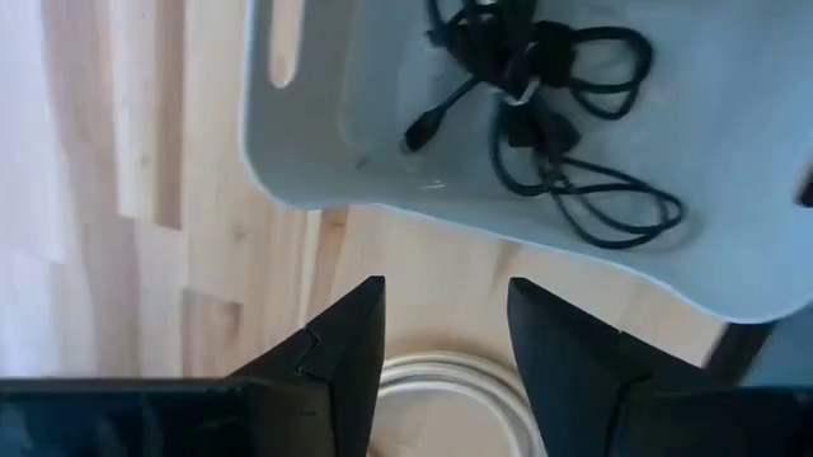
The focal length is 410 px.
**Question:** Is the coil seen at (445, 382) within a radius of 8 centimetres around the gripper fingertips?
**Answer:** Nope

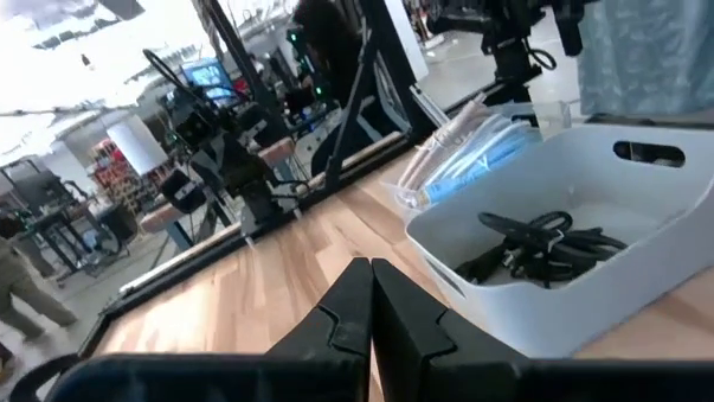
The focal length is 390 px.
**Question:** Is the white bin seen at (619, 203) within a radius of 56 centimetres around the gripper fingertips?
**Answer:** Yep

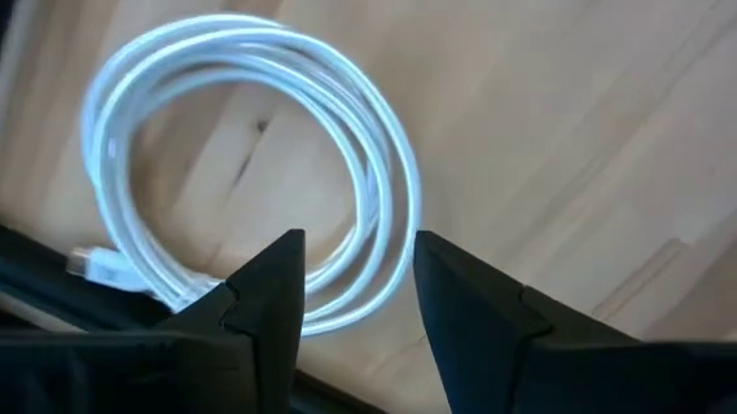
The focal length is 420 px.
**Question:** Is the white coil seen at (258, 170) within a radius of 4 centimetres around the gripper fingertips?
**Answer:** Nope

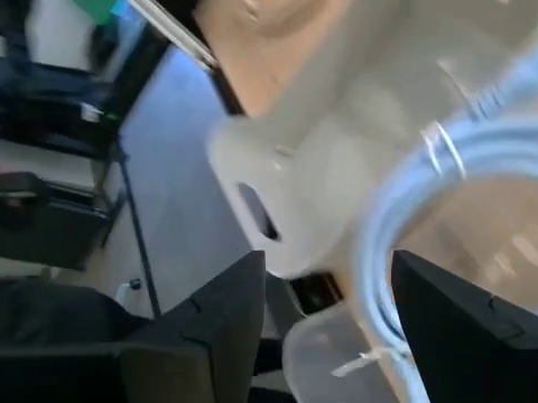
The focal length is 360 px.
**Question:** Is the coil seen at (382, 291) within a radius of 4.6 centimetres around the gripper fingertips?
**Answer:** Nope

